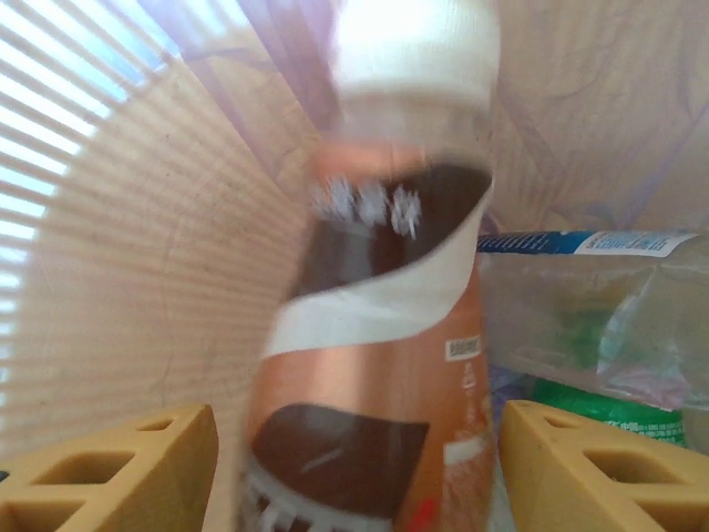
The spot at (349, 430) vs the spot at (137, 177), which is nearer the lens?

The spot at (349, 430).

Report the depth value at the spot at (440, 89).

3.3in.

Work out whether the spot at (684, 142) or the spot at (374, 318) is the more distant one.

The spot at (684, 142).

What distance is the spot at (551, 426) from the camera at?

3.1in.

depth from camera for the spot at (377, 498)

2.8in.

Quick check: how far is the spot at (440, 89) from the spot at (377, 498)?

2.9in.

